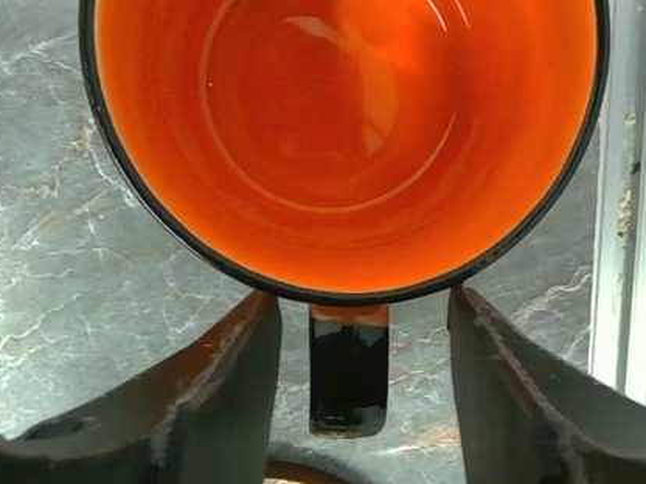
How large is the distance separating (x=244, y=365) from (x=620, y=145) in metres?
0.20

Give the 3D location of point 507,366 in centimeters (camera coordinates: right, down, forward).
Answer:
(2.7, 1.8, 9.5)

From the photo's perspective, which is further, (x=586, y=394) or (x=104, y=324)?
(x=104, y=324)

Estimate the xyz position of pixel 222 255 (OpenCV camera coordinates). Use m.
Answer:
(-0.016, 0.002, 0.109)

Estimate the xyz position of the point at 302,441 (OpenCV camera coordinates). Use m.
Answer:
(-0.006, 0.063, 0.216)

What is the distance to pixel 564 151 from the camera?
0.360ft

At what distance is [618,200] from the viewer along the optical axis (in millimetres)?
260

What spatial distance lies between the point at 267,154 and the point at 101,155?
0.06 m

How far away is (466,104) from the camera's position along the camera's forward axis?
16.0 cm

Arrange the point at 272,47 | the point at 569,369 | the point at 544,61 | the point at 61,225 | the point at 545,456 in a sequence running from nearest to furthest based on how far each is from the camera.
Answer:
the point at 545,456, the point at 569,369, the point at 544,61, the point at 272,47, the point at 61,225

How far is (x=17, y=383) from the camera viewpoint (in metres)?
0.21

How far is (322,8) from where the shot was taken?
0.17 m

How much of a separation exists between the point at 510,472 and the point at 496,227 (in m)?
0.04

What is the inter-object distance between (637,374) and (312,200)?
0.533 ft

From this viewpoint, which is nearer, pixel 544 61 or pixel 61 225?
pixel 544 61

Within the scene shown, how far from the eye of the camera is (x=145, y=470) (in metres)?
0.07

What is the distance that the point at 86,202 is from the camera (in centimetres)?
20.4

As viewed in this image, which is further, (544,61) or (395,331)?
(395,331)

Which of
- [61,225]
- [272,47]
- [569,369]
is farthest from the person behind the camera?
[61,225]

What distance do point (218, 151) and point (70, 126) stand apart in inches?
2.16

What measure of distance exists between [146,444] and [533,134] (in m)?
0.09

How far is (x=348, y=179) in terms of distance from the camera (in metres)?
0.18

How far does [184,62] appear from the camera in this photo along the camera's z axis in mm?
154
